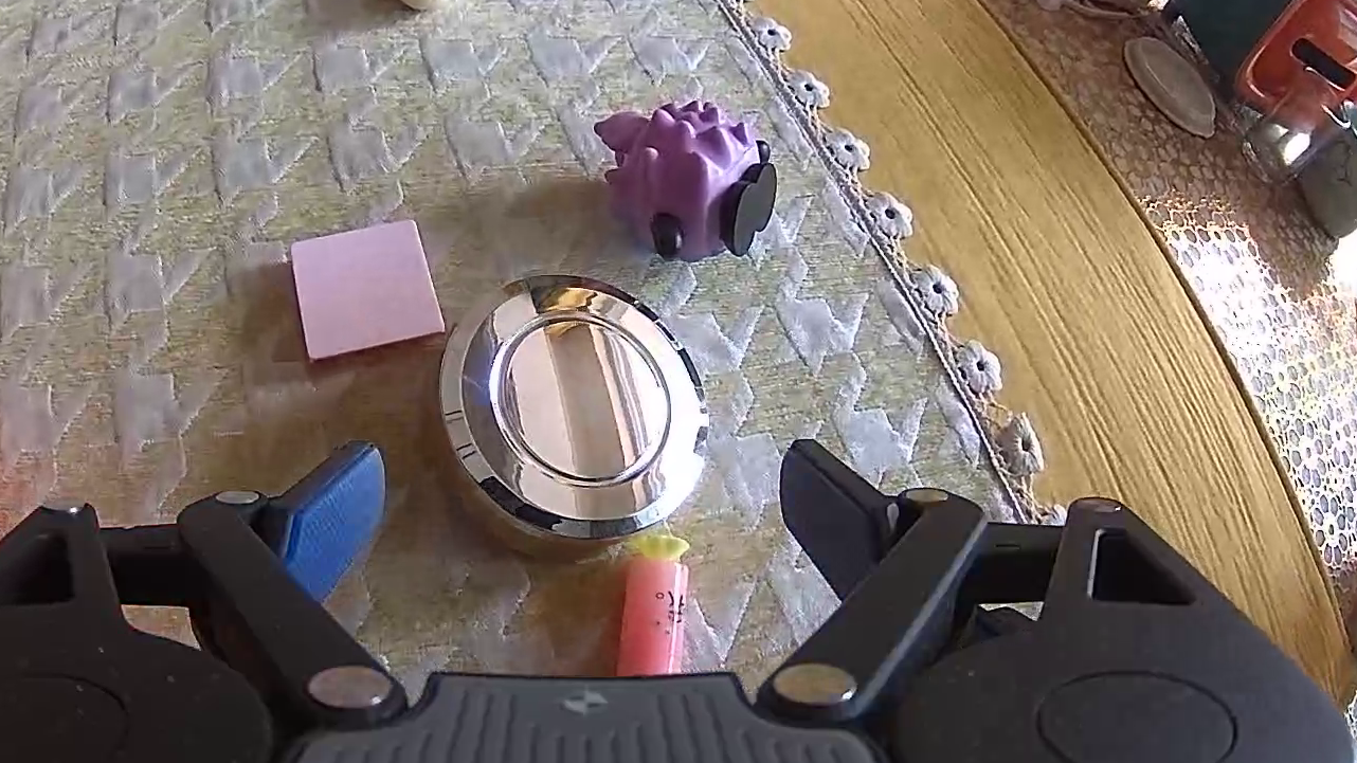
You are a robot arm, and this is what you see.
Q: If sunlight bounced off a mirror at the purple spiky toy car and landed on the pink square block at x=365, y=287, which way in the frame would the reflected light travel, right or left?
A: Left
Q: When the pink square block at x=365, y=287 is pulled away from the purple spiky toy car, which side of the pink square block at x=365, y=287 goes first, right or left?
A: Left
